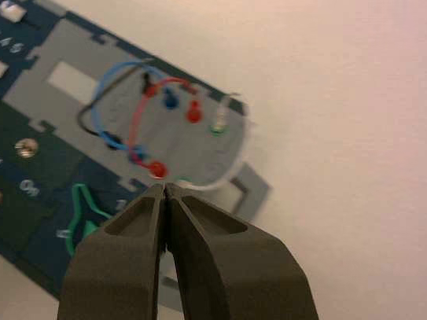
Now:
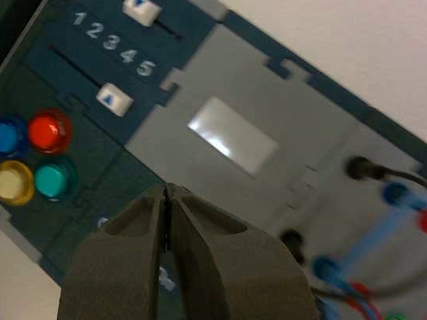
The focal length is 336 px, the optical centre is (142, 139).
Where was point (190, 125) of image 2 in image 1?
[47, 80]
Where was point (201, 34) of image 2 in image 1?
[51, 24]
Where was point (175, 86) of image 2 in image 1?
[36, 57]
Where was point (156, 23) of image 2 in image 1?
[23, 20]
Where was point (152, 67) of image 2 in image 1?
[20, 46]
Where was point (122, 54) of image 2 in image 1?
[0, 41]
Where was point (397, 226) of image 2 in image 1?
[174, 121]
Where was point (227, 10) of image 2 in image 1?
[67, 11]
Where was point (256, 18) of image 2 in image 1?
hidden
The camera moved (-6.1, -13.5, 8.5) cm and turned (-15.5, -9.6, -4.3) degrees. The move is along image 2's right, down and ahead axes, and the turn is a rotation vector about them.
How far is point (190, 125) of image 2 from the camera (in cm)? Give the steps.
In image 1: (47, 80)
Lens distortion: small
Without the rotation = (47, 80) rotated by (15.5, 9.6, 4.3) degrees = (108, -23)
Shift in y = -23 - 125 = -148 px
Pixels from centre = -23 - 139 = -162 px
Depth = (focal length · move down - pixels from centre · move ahead) / shift = (336 · (-13.5) - (-162) · 8.5) / (-148) = (-4536 - (-1377)) / (-148) = -3159 / (-148) = 21.3 cm
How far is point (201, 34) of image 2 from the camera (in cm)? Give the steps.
In image 1: (51, 24)
Lens distortion: small
Without the rotation = (51, 24) rotated by (15.5, 9.6, 4.3) degrees = (114, -91)
Shift in y = -91 - 34 = -125 px
Pixels from centre = -91 - 139 = -230 px
Depth = (focal length · move down - pixels from centre · move ahead) / shift = (336 · (-13.5) - (-230) · 8.5) / (-125) = (-4536 - (-1955)) / (-125) = -2581 / (-125) = 20.6 cm
